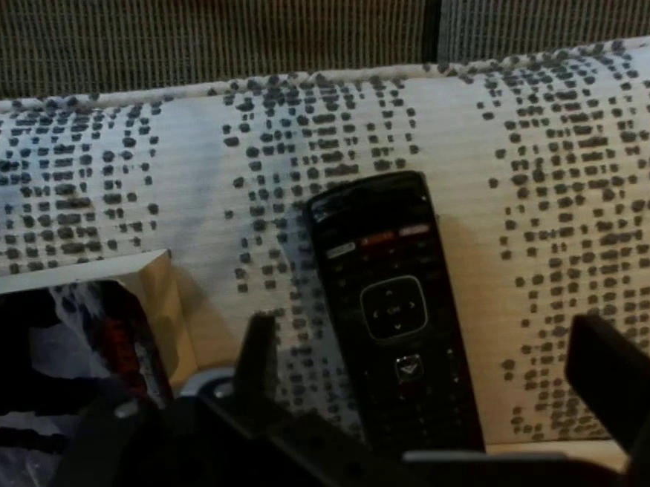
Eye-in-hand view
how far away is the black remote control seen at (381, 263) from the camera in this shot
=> 22.4 cm
